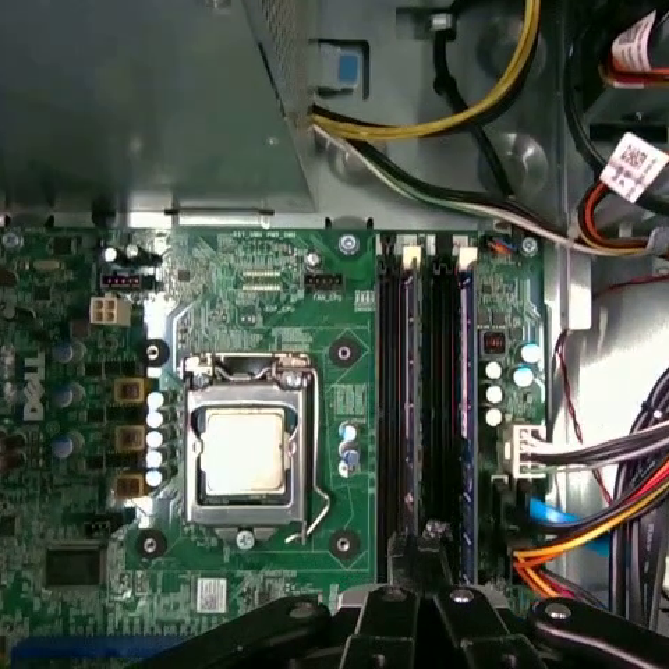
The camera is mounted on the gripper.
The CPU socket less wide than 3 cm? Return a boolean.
False

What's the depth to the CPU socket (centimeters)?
21.2 cm

